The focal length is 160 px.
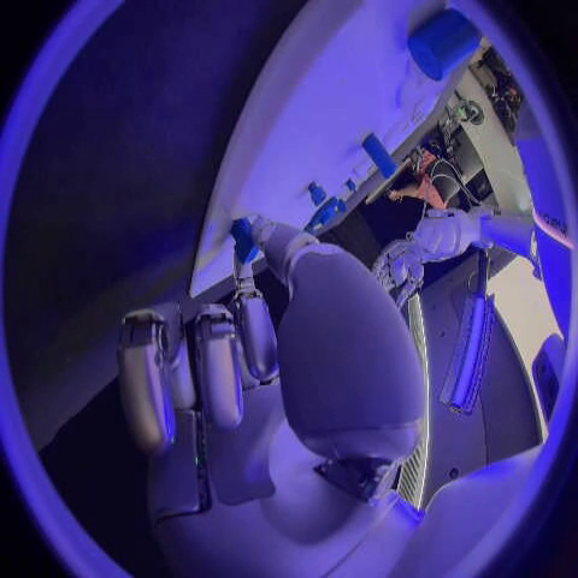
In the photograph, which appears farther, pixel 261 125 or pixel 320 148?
pixel 320 148

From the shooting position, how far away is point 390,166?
11.4 cm

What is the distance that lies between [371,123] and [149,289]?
213 millimetres

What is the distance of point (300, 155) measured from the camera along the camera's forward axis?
0.086 m

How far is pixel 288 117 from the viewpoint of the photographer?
0.183 ft

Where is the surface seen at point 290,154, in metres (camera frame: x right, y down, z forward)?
(0.004, -0.060, 0.079)

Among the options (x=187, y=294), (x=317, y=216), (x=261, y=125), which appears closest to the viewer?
(x=261, y=125)

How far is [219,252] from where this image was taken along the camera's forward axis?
140mm

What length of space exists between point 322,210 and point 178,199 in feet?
0.767

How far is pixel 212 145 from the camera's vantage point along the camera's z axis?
6.3 cm

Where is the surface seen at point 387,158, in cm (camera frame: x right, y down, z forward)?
(9.4, -9.6, 11.3)

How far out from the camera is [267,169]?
3.06 inches

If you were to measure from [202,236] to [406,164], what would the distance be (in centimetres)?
182.1

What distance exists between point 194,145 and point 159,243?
55 millimetres

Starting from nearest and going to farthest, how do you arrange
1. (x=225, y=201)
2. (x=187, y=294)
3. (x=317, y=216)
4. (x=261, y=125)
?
(x=261, y=125), (x=225, y=201), (x=187, y=294), (x=317, y=216)

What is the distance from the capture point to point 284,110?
51 millimetres

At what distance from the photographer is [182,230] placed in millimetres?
92

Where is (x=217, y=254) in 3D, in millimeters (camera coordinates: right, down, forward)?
(-61, -25, 140)

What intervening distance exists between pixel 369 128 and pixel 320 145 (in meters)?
0.063

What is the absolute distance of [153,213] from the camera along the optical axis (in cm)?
6.5

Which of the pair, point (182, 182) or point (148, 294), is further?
point (148, 294)

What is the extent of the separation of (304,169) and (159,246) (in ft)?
0.346
